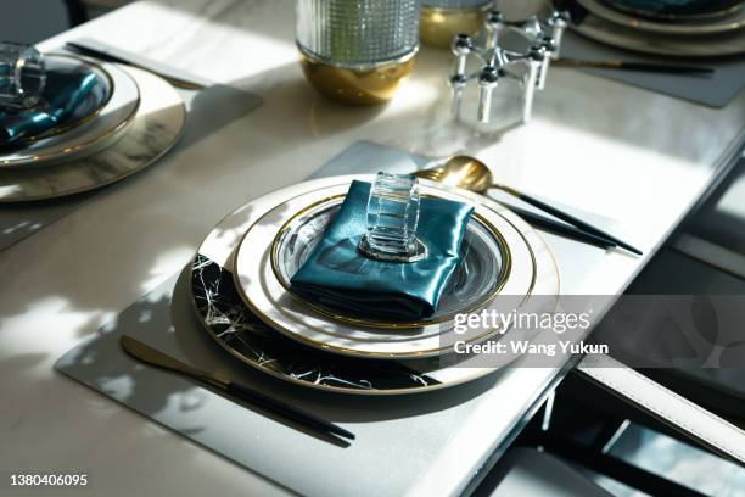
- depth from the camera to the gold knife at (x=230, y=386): 41 in
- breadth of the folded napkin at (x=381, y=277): 4 in
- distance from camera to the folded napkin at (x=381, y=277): 43 in
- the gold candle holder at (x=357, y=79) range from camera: 56 in
